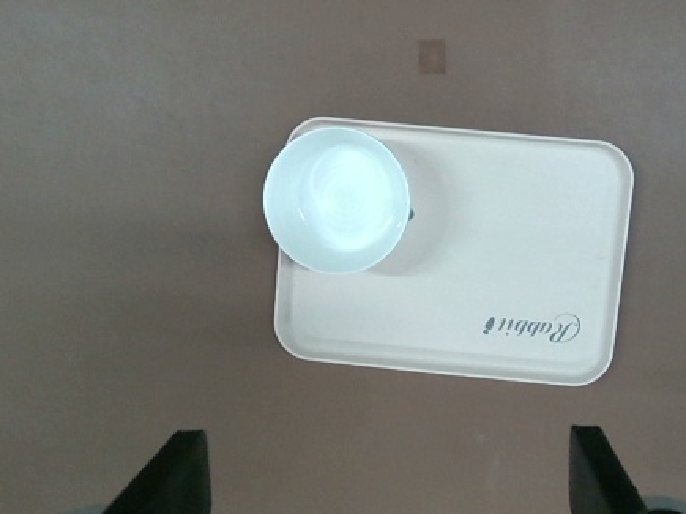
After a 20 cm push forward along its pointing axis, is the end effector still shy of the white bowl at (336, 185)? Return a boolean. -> true
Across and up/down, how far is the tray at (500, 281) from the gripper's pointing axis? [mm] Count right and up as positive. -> (72, -37)
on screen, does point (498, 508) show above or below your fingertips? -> below
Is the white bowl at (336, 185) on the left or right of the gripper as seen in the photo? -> left
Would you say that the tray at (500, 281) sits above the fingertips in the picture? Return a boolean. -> true
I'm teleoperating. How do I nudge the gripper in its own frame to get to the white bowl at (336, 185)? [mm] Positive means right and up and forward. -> (-72, 50, 373)
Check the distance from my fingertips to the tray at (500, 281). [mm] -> 392
